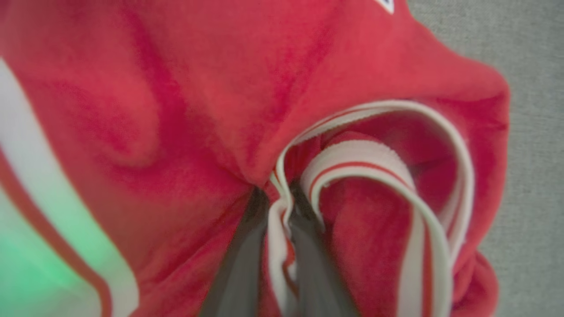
Input: how far away is the point at (516, 117) from the camera in this shot
No need to be exact. Spell it out.
Output: nine centimetres
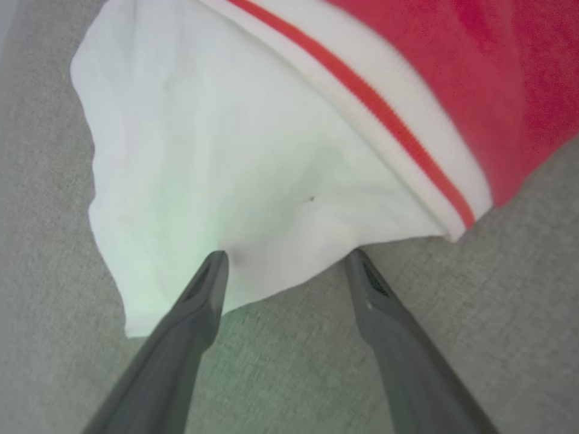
Input: how far away is the point at (405, 134) from the camera in this shot
No need to be exact. Spell it out.
Output: nine centimetres
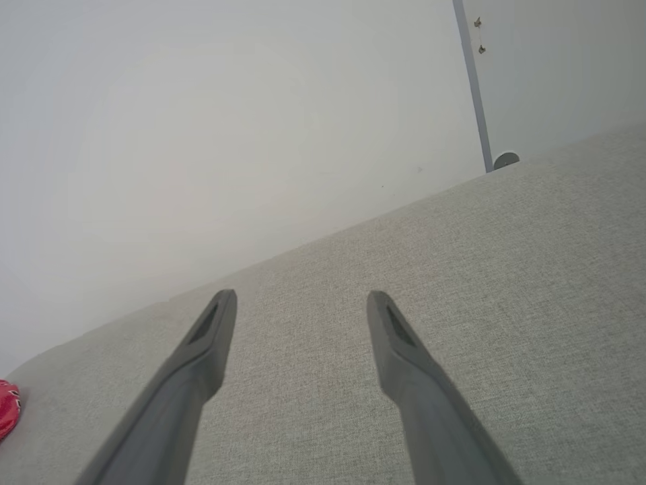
Input: how far away is the point at (202, 177) from the camera in this shot
No need to be exact. Spell it out.
Output: fifty-eight centimetres
